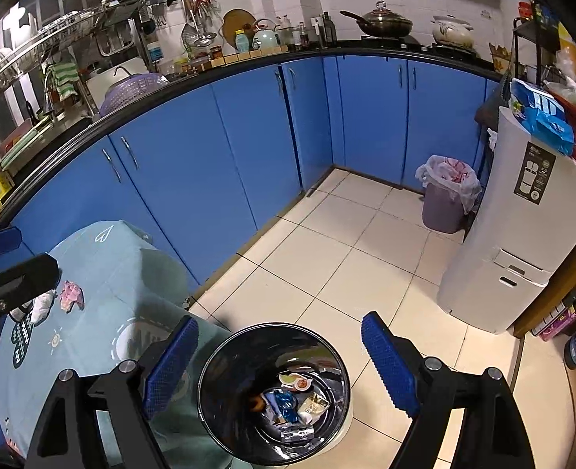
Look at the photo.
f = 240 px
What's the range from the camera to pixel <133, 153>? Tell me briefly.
Pixel <133, 153> is at a depth of 0.553 m.
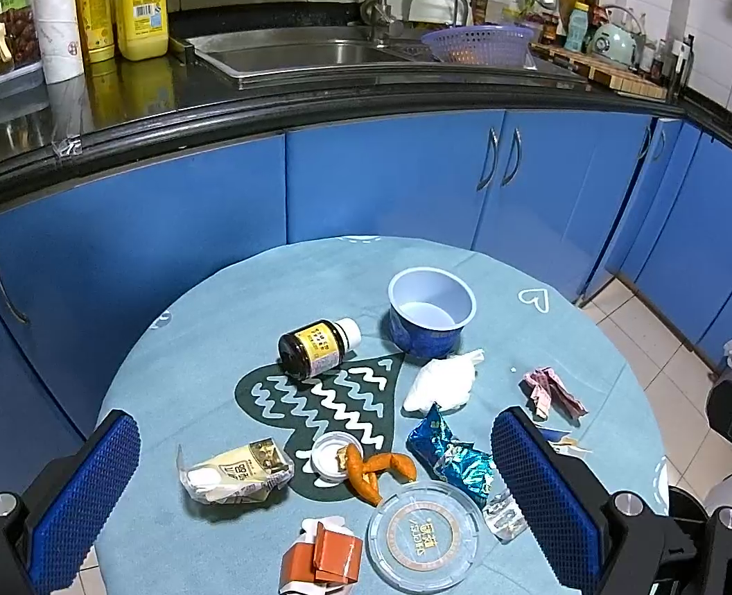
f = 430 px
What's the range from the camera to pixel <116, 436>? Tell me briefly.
Pixel <116, 436> is at a depth of 0.088 m.
